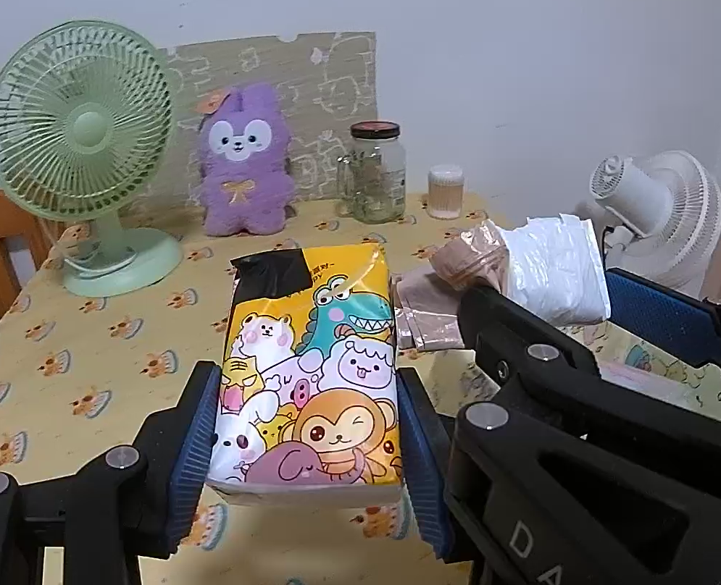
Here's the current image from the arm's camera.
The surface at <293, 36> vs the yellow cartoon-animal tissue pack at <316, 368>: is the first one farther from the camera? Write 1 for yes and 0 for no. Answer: 1
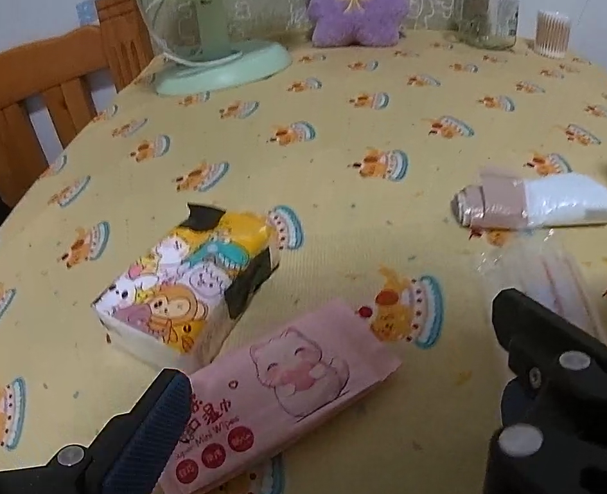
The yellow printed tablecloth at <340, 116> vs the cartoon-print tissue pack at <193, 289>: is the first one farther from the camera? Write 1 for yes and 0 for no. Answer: 1
